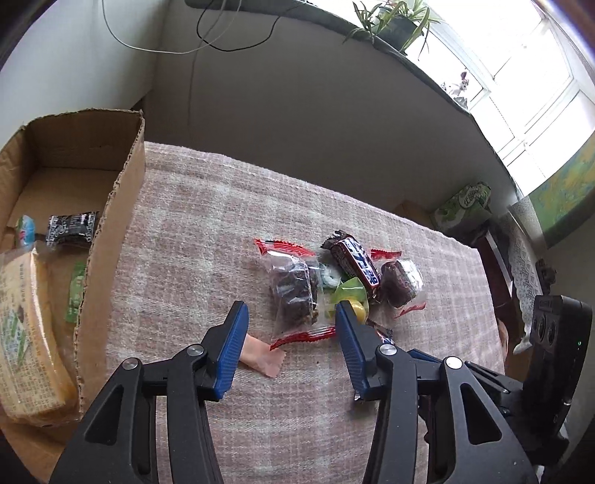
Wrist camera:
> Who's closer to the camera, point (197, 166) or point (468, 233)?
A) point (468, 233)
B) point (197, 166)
B) point (197, 166)
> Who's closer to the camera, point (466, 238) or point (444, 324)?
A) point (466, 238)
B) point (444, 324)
B) point (444, 324)
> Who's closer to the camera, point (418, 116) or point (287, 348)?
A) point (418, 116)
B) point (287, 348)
B) point (287, 348)
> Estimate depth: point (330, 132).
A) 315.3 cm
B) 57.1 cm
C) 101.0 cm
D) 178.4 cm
B) 57.1 cm
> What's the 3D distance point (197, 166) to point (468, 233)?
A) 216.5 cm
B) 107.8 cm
B) 107.8 cm
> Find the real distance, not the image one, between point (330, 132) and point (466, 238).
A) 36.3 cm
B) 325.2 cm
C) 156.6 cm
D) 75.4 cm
D) 75.4 cm
